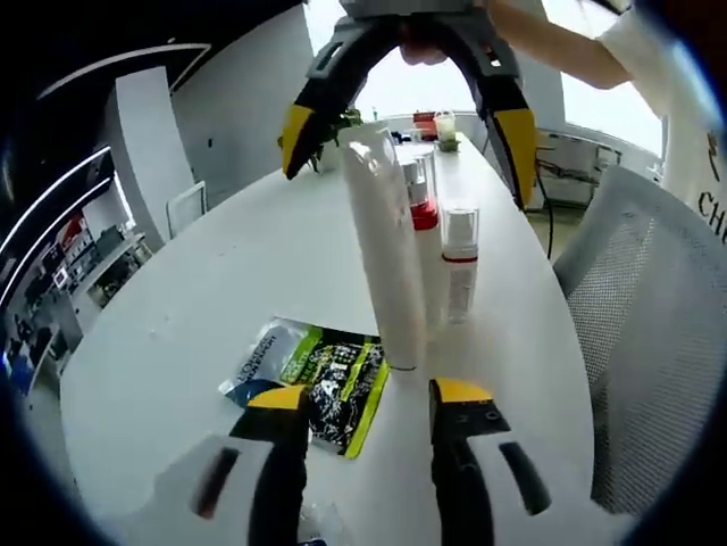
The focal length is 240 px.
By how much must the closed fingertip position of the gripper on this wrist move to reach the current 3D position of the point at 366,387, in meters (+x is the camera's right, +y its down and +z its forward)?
(0.001, 0.047, 0.064)

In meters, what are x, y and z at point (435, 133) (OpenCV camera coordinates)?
(0.363, -0.752, 1.113)

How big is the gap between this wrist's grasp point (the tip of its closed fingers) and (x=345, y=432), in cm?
8.4

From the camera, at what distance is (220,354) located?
0.24m

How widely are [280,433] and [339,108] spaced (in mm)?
183

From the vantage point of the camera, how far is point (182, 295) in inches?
14.66

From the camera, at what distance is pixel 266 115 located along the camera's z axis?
206.4 centimetres

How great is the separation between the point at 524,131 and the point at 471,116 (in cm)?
226.8

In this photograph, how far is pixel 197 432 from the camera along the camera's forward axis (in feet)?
0.52

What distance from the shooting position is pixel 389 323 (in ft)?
0.43

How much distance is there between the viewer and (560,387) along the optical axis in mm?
140

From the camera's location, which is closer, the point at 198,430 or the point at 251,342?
the point at 198,430

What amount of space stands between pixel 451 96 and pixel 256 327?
7.889 feet

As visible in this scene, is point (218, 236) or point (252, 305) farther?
point (218, 236)

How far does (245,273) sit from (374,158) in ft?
1.22

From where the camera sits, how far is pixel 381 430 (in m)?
0.16

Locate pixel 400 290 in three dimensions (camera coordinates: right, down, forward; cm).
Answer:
(1.5, 0.9, 11.5)

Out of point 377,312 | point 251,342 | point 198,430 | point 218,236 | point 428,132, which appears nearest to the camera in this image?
point 377,312

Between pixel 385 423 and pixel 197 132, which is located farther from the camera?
pixel 197 132

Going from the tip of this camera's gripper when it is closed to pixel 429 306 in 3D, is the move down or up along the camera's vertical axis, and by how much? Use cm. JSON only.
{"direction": "up", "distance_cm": 2.3}

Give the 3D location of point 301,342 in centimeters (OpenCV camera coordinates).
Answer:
(-7.0, 7.4, 23.7)

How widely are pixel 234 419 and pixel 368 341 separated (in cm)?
15.9

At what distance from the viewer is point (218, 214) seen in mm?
802

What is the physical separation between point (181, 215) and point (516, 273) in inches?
49.62

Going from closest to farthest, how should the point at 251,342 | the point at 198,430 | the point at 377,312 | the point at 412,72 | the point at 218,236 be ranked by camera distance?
the point at 377,312 < the point at 198,430 < the point at 251,342 < the point at 218,236 < the point at 412,72

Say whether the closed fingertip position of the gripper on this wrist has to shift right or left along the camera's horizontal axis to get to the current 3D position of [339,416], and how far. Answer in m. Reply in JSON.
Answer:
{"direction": "left", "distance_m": 0.022}

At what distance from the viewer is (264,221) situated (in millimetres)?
576
